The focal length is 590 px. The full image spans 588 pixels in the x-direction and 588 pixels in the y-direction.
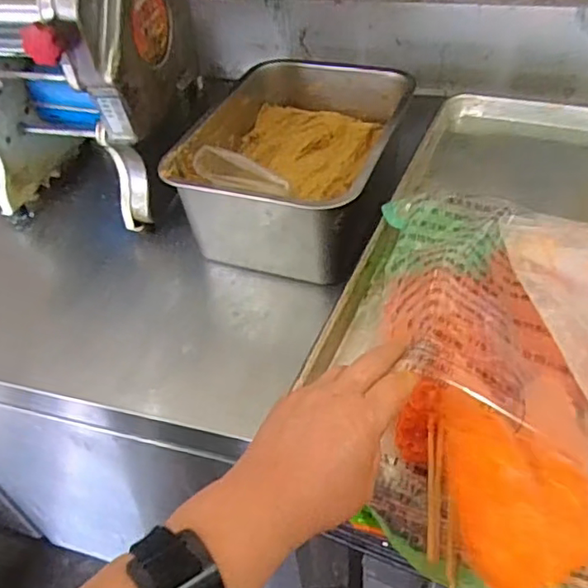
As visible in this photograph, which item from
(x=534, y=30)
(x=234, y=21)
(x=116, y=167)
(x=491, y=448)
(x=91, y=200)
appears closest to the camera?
(x=491, y=448)

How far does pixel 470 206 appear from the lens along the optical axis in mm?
566

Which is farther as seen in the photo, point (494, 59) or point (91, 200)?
point (494, 59)

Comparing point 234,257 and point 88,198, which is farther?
point 88,198

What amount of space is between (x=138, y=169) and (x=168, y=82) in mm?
129

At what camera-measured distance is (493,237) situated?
519 millimetres

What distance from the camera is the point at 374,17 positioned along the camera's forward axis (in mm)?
1098

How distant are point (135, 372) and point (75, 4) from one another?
41.1 centimetres

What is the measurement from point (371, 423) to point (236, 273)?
1.642 ft

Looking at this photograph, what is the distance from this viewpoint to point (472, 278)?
460 millimetres

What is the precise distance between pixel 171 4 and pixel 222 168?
0.284 meters

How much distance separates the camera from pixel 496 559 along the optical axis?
0.990 feet

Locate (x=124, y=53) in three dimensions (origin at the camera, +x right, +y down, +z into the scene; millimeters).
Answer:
(-202, -287, 698)

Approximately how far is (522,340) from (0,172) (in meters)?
0.806

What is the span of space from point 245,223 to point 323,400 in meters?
0.430

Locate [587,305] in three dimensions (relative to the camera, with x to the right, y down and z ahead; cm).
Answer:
(22.0, 0.9, 44.0)

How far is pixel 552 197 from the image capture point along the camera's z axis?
72.9 cm

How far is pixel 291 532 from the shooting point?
1.007 feet

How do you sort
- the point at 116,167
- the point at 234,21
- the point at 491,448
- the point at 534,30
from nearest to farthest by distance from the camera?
the point at 491,448, the point at 116,167, the point at 534,30, the point at 234,21

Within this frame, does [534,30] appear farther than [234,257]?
Yes

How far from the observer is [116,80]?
0.695 m

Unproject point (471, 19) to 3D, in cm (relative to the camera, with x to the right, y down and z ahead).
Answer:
(31.8, -49.2, 105.1)

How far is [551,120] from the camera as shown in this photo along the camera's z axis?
78.3 cm
